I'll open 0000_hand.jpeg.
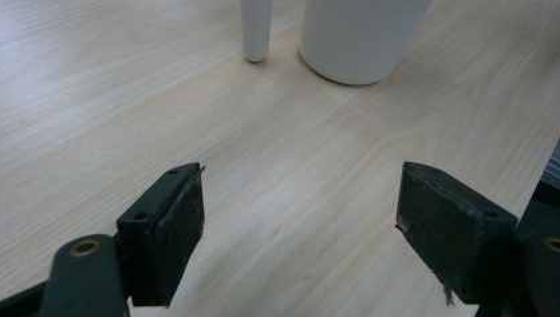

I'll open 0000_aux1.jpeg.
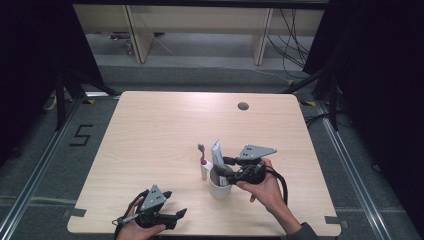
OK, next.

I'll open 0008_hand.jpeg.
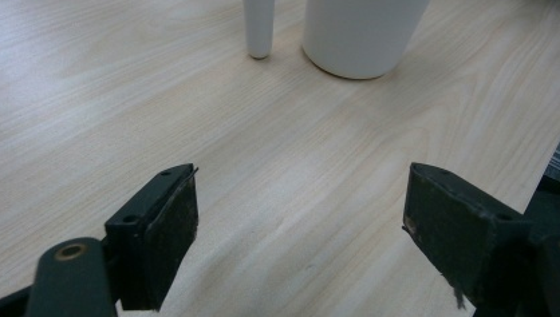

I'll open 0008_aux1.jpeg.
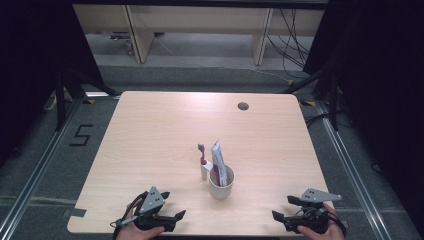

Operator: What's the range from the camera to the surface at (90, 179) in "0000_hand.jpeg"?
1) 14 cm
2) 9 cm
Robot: 1)
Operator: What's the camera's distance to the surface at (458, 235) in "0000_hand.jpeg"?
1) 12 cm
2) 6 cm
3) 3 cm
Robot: 2)
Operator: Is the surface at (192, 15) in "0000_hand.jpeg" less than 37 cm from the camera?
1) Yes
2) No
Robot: 1)
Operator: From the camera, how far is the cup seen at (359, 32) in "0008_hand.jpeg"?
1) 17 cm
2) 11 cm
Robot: 1)
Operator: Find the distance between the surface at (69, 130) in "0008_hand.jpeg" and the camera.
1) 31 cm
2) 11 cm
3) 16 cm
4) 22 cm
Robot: 3)
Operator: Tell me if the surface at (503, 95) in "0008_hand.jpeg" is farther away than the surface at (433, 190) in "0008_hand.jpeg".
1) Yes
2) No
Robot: 1)
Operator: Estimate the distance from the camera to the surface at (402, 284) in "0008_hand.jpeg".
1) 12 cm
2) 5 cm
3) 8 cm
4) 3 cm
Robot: 1)
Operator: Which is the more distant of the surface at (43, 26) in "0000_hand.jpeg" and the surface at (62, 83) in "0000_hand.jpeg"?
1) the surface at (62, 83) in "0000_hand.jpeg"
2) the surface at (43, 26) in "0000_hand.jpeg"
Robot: 2)
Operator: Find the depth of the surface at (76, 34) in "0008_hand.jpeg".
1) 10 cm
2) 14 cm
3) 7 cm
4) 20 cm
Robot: 4)
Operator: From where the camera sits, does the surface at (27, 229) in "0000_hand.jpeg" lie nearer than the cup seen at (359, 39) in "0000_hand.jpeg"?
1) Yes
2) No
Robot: 1)
